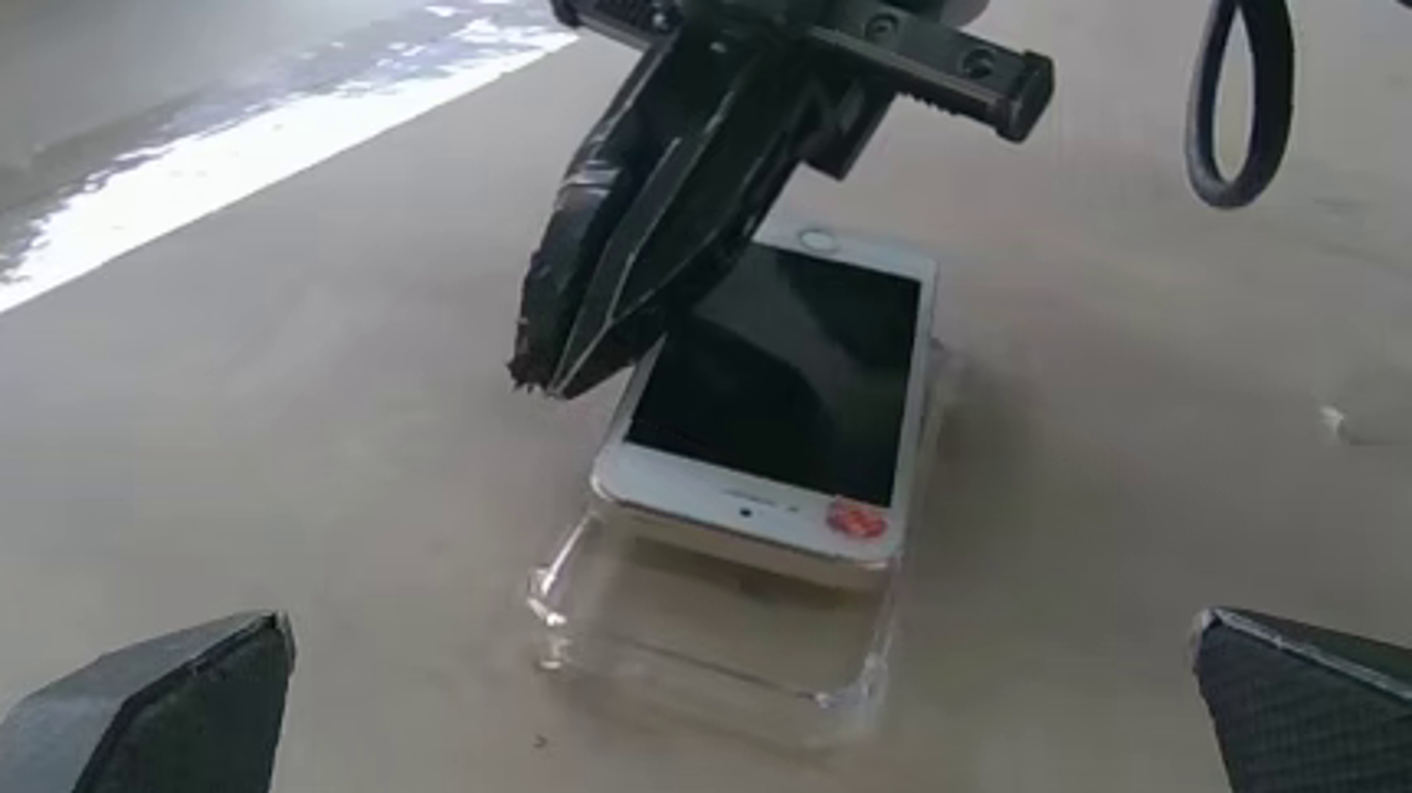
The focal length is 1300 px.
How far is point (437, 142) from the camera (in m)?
0.35
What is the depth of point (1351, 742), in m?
0.08
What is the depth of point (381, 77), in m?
0.37
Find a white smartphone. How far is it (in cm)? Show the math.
Position in the image: (761, 447)
Edge pixels: (645, 360), (918, 429)
Span in pixels = sqrt((918 - 645)^2 + (429 - 360)^2) = 282 px
Real span ≈ 5.3 cm
Distance = focal length * real span / span in pixels = 1300 * 5.3 / 282 = 24.4 cm
